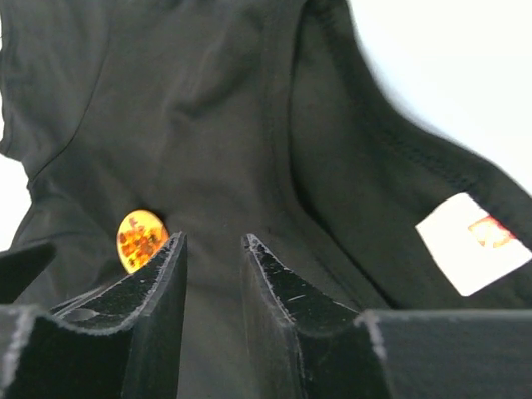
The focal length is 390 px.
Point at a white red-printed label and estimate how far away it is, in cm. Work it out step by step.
Pixel: (473, 240)
Edge pixels: (442, 203), (499, 277)
Size in the image = sqrt((499 - 442)^2 + (277 - 203)^2) = 93 px
Physical size: about 3.3 cm
Depth = focal length * physical size / size in the image = 390 * 3.3 / 93 = 13.8 cm
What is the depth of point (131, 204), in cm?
25.1
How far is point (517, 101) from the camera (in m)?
0.14
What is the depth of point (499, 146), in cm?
14.4
